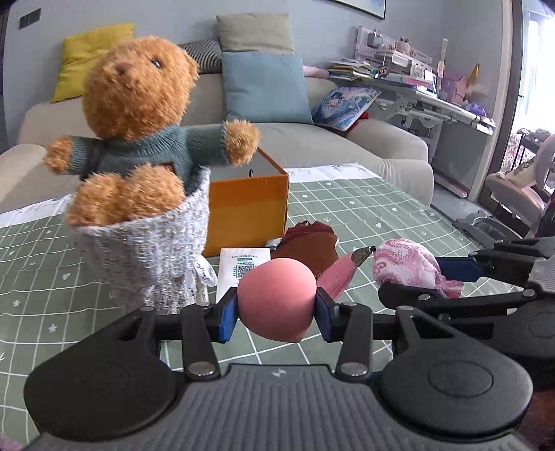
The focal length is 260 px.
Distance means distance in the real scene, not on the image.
Measured point to point, pixel <454, 68> and pixel <68, 262> are two thousand six hundred thirty-six millimetres apart.
Seen from the camera, pixel <454, 68> lies further off than pixel <154, 275> by about one thousand three hundred twenty-one millimetres.
Pixel <219, 48> is at a depth of one thousand one hundred six millimetres.
